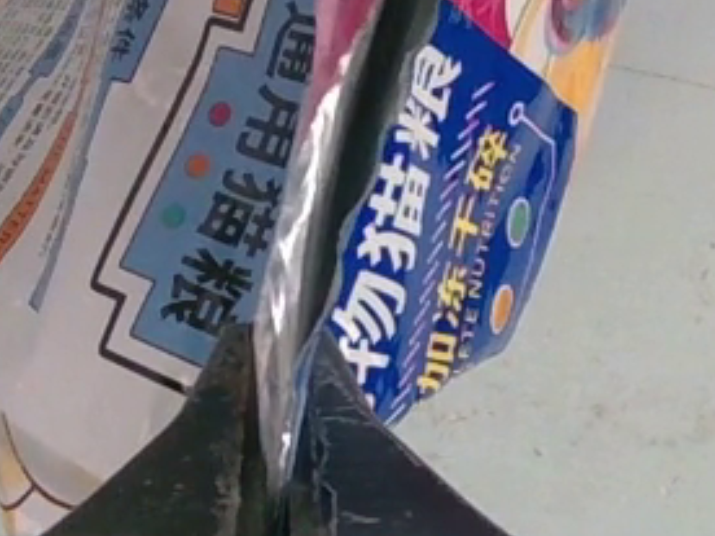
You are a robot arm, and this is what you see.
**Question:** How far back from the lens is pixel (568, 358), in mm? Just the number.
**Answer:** 388

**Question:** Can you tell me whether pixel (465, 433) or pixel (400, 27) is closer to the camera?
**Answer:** pixel (400, 27)

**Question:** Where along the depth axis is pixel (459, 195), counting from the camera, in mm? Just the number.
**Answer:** 222

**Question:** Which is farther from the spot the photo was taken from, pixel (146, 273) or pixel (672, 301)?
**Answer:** pixel (672, 301)

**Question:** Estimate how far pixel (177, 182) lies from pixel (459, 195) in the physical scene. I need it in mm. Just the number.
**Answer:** 75

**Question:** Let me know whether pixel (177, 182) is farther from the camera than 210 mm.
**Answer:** No.

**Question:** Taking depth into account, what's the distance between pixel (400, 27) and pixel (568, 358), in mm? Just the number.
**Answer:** 282

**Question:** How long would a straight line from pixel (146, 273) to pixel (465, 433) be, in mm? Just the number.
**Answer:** 243

